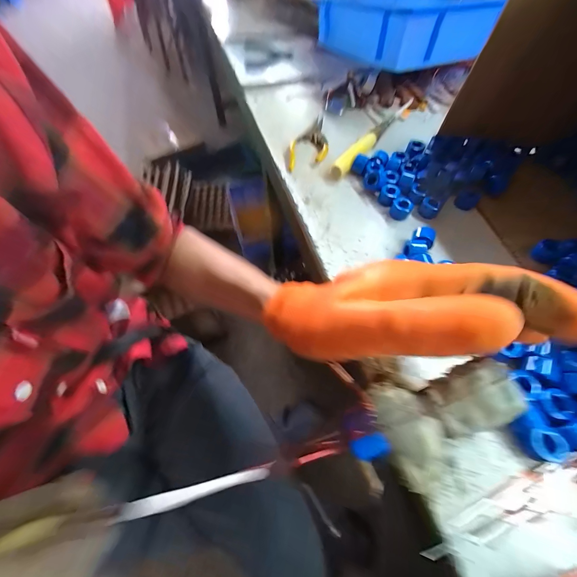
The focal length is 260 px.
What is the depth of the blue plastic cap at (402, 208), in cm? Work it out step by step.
Opposite edges: (407, 197), (394, 220)
Physical size across the view ≈ 3.5 cm
Size in pixels = sqrt((407 - 394)^2 + (220 - 197)^2) = 26 px
Depth = focal length * physical size / size in pixels = 260 * 3.5 / 26 = 35.0 cm
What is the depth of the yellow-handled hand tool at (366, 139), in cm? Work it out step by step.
Opposite edges: (330, 177), (412, 99)
Physical size across the view ≈ 18.4 cm
Size in pixels = sqrt((412 - 330)^2 + (177 - 99)^2) = 113 px
Depth = focal length * physical size / size in pixels = 260 * 18.4 / 113 = 42.3 cm
